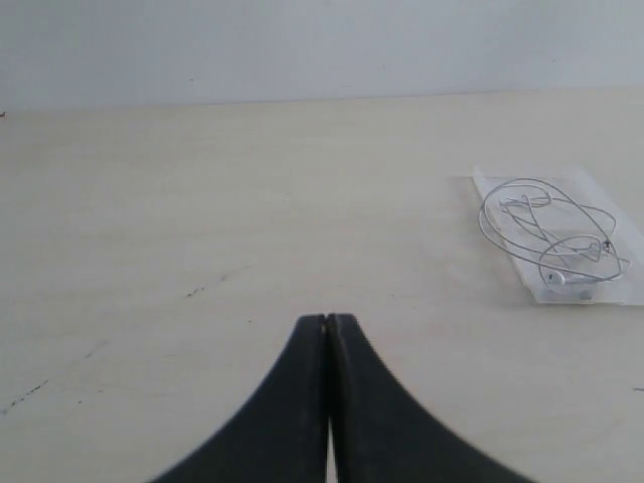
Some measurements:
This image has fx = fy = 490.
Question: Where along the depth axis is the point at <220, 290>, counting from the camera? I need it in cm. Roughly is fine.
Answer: around 38 cm

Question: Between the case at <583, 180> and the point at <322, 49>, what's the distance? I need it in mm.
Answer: around 341 mm

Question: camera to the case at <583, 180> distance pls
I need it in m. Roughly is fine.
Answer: around 0.52 m

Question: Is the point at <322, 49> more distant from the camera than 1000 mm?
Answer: no

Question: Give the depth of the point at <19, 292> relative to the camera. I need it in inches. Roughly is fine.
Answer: around 15 in

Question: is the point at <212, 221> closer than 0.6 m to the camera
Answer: yes

